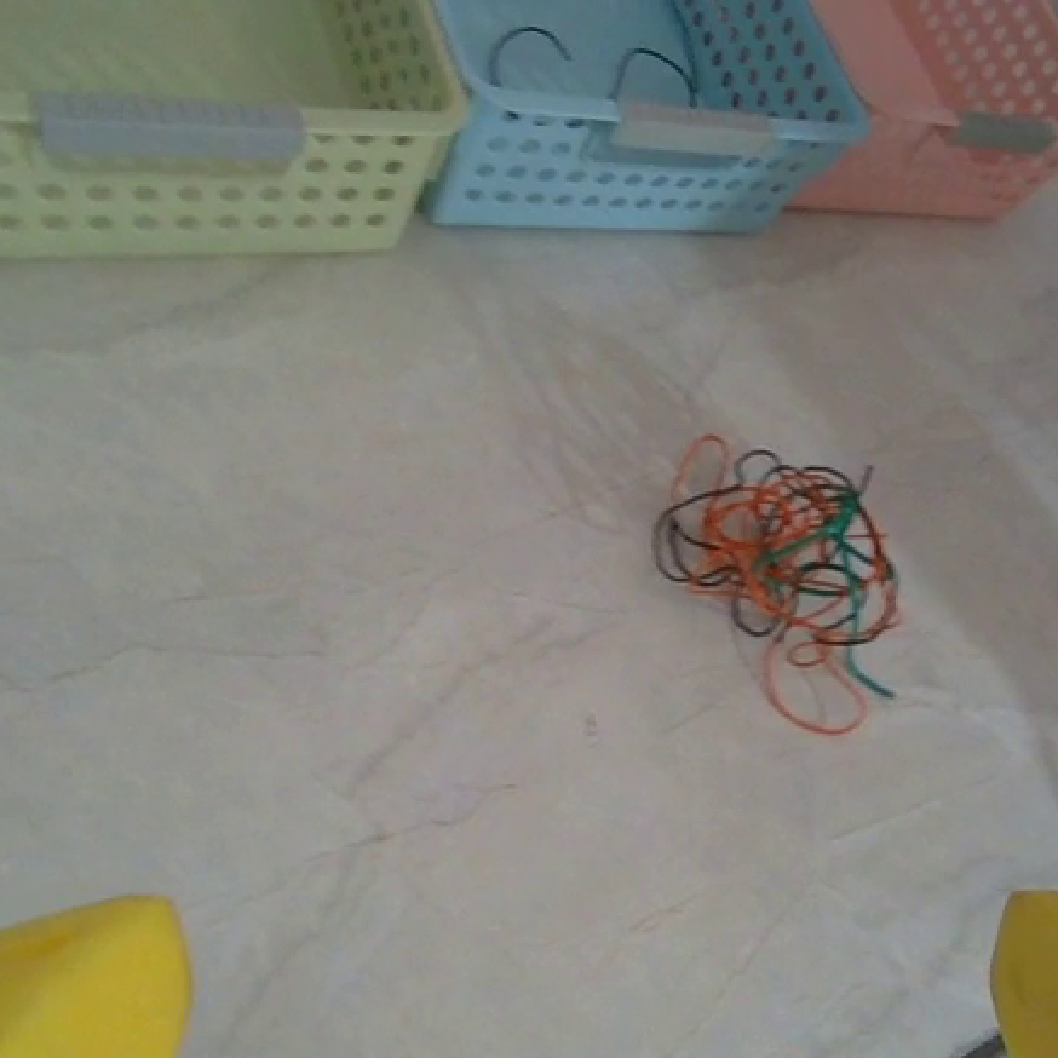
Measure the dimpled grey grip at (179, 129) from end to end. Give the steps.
Real span: about 7.7 cm
Edge pixels: (39, 125), (302, 133)
Span in pixels = sqrt((302 - 39)^2 + (133 - 125)^2) = 263 px
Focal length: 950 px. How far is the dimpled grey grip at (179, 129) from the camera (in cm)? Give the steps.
Distance = focal length * real span / span in pixels = 950 * 7.7 / 263 = 27.8 cm
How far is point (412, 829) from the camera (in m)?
0.323
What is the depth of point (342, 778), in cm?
32.0
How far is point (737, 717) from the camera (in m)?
0.391
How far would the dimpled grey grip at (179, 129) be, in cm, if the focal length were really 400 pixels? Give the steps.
Distance = focal length * real span / span in pixels = 400 * 7.7 / 263 = 11.7 cm
